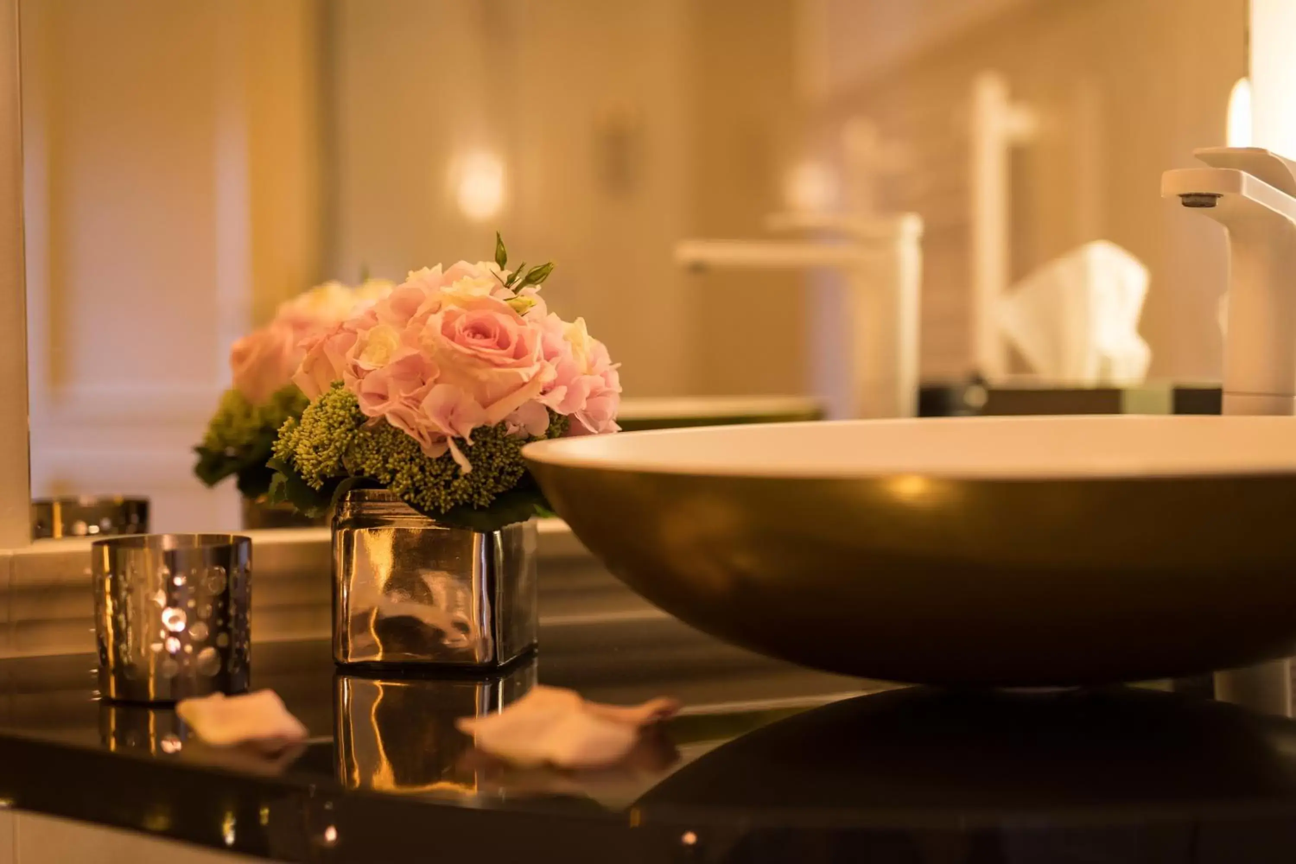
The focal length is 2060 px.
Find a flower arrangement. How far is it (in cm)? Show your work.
Pixel: (443, 395)
Endpoints: (270, 462), (601, 344)
Size in pixels = √((601 − 270)² + (462 − 344)²) = 351 px
Physical size ≈ 15.5 cm
Depth = focal length × physical size ÷ size in pixels = 2060 × 15.5 ÷ 351 = 91.0 cm
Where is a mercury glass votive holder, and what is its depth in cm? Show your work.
Pixel: (173, 615)
Endpoints: (153, 701), (191, 534)
Size in pixels = √((191 − 153)² + (701 − 534)²) = 171 px
Physical size ≈ 7.1 cm
Depth = focal length × physical size ÷ size in pixels = 2060 × 7.1 ÷ 171 = 85.5 cm
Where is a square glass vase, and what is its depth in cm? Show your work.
Pixel: (429, 588)
Endpoints: (333, 565), (538, 617)
Size in pixels = √((538 − 333)² + (617 − 565)²) = 211 px
Physical size ≈ 9.4 cm
Depth = focal length × physical size ÷ size in pixels = 2060 × 9.4 ÷ 211 = 91.8 cm
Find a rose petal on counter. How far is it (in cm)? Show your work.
Pixel: (564, 728)
Endpoints: (460, 731), (678, 707)
Size in pixels = √((678 − 460)² + (731 − 707)²) = 219 px
Physical size ≈ 7.9 cm
Depth = focal length × physical size ÷ size in pixels = 2060 × 7.9 ÷ 219 = 74.3 cm
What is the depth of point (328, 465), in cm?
91.4
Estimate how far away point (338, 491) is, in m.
0.910
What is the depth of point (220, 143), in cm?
129.9
